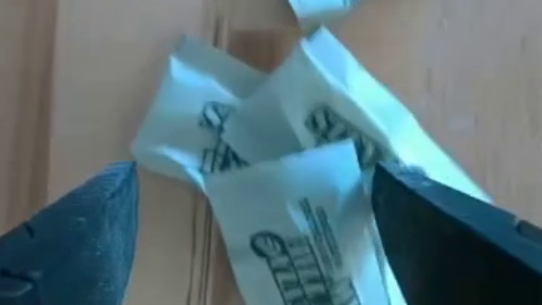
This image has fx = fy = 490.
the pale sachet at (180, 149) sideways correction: 0.7 inches to the left.
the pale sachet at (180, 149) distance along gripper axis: 0.5 inches.
